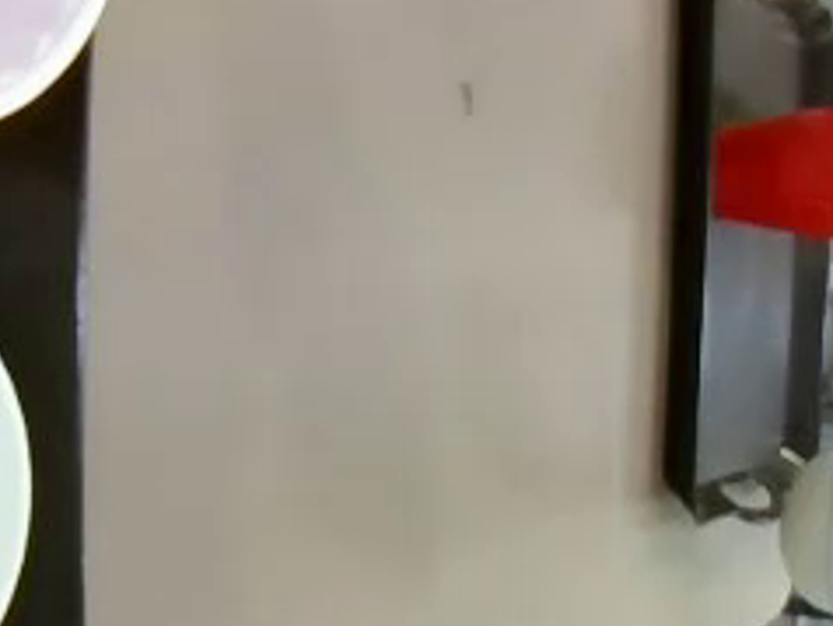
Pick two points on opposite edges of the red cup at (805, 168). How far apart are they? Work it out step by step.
Real size ≈ 8.1 cm
Edge pixels: (805, 113), (805, 236)
Size in pixels = 236 − 113 = 123 px
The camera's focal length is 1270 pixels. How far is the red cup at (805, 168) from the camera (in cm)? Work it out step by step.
Distance from the camera = focal length × real size / size in pixels = 1270 × 8.1 / 123 = 83.6 cm
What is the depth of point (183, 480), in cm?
42.9
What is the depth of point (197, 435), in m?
0.431
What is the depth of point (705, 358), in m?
0.834
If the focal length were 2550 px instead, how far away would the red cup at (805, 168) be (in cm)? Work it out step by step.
Distance from the camera = focal length × real size / size in pixels = 2550 × 8.1 / 123 = 167.9 cm
